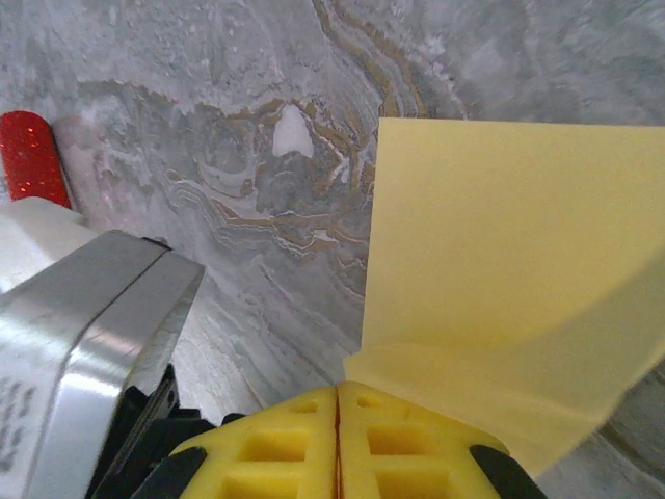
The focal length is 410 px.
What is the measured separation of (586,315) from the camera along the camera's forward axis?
0.273 feet

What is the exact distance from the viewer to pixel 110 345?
0.06 m

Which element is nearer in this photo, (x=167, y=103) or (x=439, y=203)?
(x=439, y=203)

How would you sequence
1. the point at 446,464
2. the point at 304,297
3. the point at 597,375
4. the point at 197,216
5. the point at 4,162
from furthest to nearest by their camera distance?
the point at 4,162 → the point at 197,216 → the point at 304,297 → the point at 597,375 → the point at 446,464

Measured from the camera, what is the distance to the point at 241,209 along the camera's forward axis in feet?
0.55

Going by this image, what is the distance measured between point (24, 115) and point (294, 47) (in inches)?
13.04

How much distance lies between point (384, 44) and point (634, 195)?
0.07m

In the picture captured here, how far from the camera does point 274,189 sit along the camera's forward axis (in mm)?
151

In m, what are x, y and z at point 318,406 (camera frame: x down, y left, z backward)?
(0.030, 0.003, -0.078)

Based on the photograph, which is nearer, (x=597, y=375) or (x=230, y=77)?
(x=597, y=375)

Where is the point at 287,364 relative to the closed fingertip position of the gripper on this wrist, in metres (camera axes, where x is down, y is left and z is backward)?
(0.009, 0.019, -0.065)

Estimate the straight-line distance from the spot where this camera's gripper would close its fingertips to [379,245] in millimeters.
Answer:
47

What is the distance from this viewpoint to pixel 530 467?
95mm

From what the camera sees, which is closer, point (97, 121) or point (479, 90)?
point (479, 90)

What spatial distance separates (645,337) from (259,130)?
131 mm

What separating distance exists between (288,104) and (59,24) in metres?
0.29

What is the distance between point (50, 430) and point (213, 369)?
0.14 meters

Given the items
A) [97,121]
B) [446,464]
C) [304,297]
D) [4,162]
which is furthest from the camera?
[4,162]

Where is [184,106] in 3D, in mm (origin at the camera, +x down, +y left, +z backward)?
(-68, 70, -190)

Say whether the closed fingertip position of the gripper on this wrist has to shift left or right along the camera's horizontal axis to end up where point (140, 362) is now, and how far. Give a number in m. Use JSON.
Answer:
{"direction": "left", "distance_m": 0.035}

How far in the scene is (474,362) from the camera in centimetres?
10.2

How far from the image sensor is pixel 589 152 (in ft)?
0.26

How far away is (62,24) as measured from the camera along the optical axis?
1.005 ft

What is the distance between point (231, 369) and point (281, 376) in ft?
0.13

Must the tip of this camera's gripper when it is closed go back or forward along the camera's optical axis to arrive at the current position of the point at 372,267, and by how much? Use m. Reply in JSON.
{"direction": "forward", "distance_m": 0.029}

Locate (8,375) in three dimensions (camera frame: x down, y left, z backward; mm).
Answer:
(20, 53, -65)

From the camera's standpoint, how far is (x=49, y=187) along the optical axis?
32.4 cm
